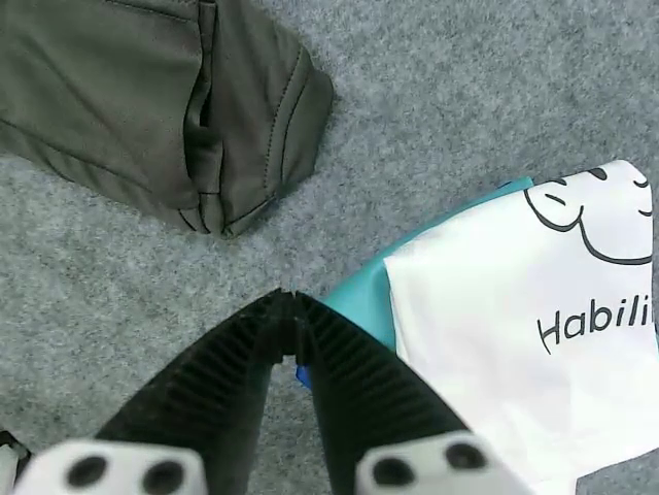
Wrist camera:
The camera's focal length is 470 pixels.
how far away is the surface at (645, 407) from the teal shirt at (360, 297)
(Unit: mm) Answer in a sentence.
Measured point to point, the teal shirt at (360, 297) and the surface at (645, 407) are 160 mm apart.
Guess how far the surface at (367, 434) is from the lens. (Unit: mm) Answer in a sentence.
The estimated depth of the surface at (367, 434) from the camera is 84 mm.
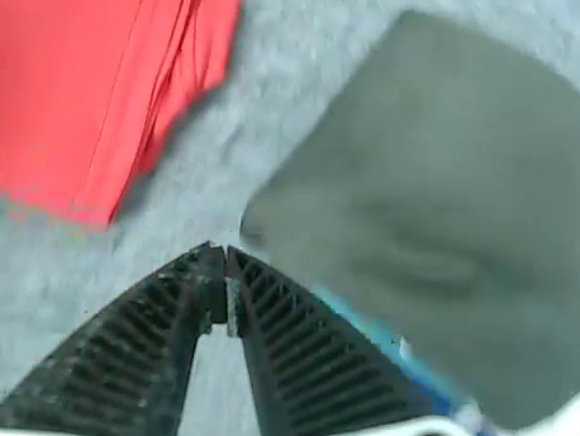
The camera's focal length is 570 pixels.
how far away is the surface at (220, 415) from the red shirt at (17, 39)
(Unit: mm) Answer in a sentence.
Measured point to point, the red shirt at (17, 39) and the surface at (220, 415) are 204 mm apart.
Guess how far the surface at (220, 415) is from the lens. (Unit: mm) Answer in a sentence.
The estimated depth of the surface at (220, 415) from the camera is 299 mm.
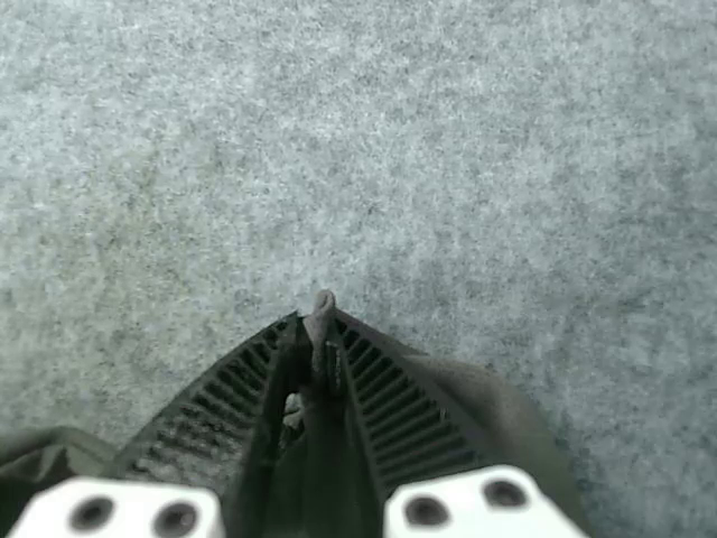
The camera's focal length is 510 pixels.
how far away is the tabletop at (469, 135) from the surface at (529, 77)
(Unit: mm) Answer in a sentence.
Measured point to point, the surface at (529, 77) and the tabletop at (469, 135) are 22 mm apart.
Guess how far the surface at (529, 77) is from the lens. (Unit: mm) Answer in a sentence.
The estimated depth of the surface at (529, 77) from the camera is 139 mm.
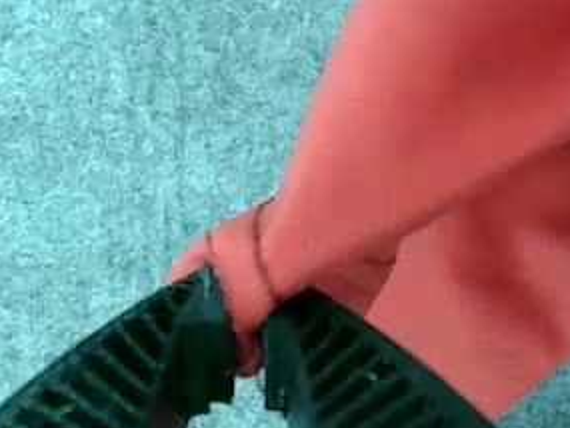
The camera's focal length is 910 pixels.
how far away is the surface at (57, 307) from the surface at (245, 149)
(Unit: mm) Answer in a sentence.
Measured point to point, the surface at (245, 149) and the surface at (57, 307) are 76 mm apart.
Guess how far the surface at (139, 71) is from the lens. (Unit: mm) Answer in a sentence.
The estimated depth of the surface at (139, 71) from the camera is 268 mm.
